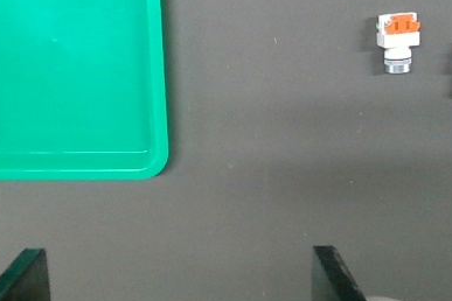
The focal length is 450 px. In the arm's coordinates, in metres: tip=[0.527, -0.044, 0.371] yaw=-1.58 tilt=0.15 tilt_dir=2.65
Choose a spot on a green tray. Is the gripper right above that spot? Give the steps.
Green tray: pixel (43, 26)
Where the gripper would land: (223, 90)
Offset right in the picture ≈ -0.206 m
Offset up in the picture ≈ 0.078 m
Picture right, in the arm's axes = (cos(yaw), sin(yaw)) = (cos(-1.58), sin(-1.58)) = (-0.009, -1.000)
Picture up, in the arm's axes = (-sin(yaw), cos(yaw)) = (1.000, -0.009)
Move = offset right * picture right + offset up * picture up = -0.206 * (-0.009, -1.000) + 0.078 * (1.000, -0.009) = (0.080, 0.205) m
New position = tip + move = (0.527, -0.044) + (0.080, 0.205) = (0.607, 0.161) m
Length of the move = sqrt(0.080^2 + 0.205^2) = 0.220 m
Lined up (within 0.02 m)? 0.220 >= 0.02, so no
